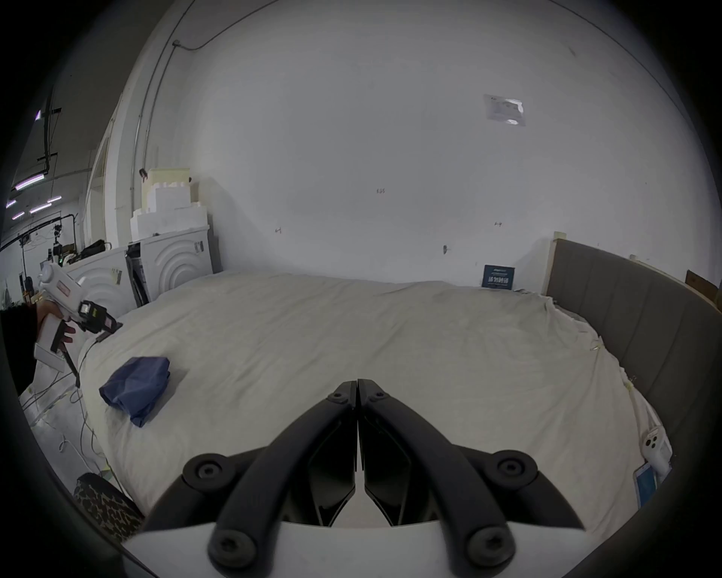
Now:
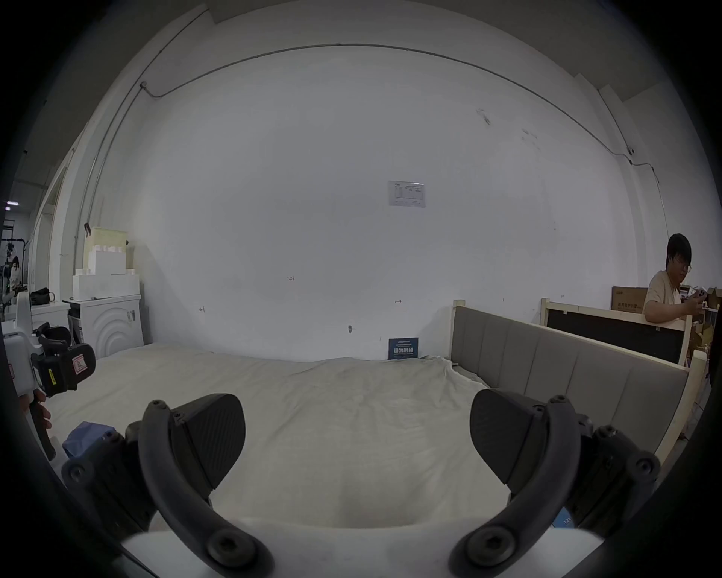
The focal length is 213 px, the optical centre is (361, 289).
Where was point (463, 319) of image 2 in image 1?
[565, 253]
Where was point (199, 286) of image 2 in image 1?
[274, 207]
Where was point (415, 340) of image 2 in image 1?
[511, 270]
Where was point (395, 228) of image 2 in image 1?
[495, 145]
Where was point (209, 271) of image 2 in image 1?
[285, 190]
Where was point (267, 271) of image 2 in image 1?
[353, 184]
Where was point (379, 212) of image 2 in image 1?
[476, 126]
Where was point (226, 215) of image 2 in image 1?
[301, 131]
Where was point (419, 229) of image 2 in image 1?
[520, 149]
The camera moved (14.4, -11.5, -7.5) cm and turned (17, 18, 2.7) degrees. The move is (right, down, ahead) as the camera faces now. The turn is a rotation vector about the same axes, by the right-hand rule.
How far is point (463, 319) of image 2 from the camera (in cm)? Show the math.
In image 1: (565, 253)
Lens distortion: too large to triangulate
Depth by eye ~ 99.1 cm
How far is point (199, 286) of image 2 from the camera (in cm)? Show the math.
In image 1: (274, 207)
Lens distortion: too large to triangulate
Depth by eye ~ 113.0 cm
